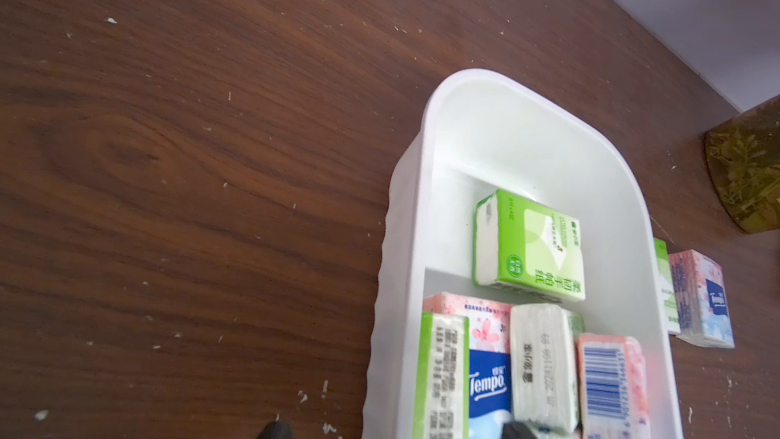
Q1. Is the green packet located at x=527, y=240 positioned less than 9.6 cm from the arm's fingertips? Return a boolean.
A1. false

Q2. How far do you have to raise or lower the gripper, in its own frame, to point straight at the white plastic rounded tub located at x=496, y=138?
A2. The gripper should go 3.8 cm up.

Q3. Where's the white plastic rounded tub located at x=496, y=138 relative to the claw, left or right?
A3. Going by the photo, right.

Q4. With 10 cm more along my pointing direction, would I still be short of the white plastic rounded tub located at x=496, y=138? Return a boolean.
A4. true

